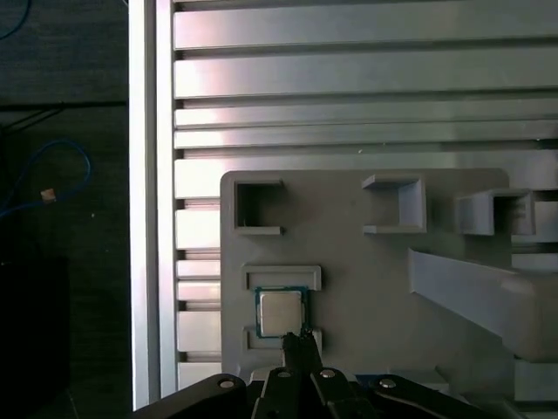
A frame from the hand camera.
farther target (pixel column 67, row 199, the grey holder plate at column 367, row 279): Pixel column 67, row 199
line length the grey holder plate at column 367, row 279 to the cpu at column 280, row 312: 70 millimeters
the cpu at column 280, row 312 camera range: 246 millimeters
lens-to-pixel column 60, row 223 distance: 1164 millimeters
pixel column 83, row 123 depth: 1176 millimeters
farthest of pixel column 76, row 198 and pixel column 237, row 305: Pixel column 76, row 198
